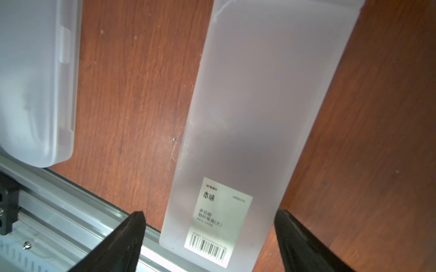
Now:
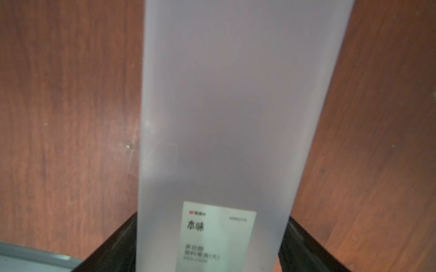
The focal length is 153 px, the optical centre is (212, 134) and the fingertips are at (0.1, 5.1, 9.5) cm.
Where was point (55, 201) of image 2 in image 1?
[123, 169]
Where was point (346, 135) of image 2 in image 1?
[347, 154]
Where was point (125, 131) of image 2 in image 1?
[173, 129]
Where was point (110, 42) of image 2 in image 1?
[173, 70]
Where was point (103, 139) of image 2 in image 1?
[159, 132]
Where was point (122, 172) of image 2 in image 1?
[167, 157]
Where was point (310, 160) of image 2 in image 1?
[313, 171]
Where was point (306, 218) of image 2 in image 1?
[308, 223]
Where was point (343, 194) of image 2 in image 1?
[345, 208]
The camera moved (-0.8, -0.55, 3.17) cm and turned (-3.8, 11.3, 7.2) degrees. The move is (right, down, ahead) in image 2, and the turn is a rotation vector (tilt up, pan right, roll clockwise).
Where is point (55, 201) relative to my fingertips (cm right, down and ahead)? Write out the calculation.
Same point in image 1: (123, 169)
Lens distortion: small
Corrected for the turn = (123, 169) rotated by (3.8, -11.3, -7.2) degrees = (84, 177)
Shift in x = 84 - 55 = 29 px
Pixels from centre = 84 - 212 = -128 px
Depth = (focal length × move right - pixels from centre × move ahead) / shift = (153 × (-0.8) - (-128) × 3.17) / 29 = (-122.4 - (-405.76)) / 29 = 283.36 / 29 = 9.8 cm
Right of the camera ≈ -10.0 cm
Down from the camera ≈ 4.0 cm
From the fingertips = (right, down, depth) - fingertips = (-10.0, 4.0, 9.8) - (0.1, 5.1, 9.5) = (-10.1, -1.1, 0.3) cm
Is that point where the fingertips would close? no
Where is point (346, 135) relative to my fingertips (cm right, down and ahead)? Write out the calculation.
Same point in image 1: (347, 154)
Lens distortion: small
Corrected for the turn = (347, 154) rotated by (3.8, -11.3, -7.2) degrees = (301, 129)
Shift in x = 301 - 346 = -45 px
Pixels from centre = 301 - 212 = 89 px
Depth = (focal length × move right - pixels from centre × move ahead) / shift = (153 × (-0.8) - 89 × 3.17) / (-45) = (-122.4 - 282.13) / (-45) = -404.53 / (-45) = 9.0 cm
Right of the camera = (x - centre x) × depth / focal length = (346 - 212) × 9.0 / 153 = 7.9 cm
Down from the camera = (y - centre y) × depth / focal length = (135 - 134) × 9.0 / 153 = 0.1 cm
From the fingertips = (right, down, depth) - fingertips = (7.9, 0.1, 9.0) - (0.1, 5.1, 9.5) = (7.8, -5.0, -0.5) cm
Is that point where the fingertips would close? no
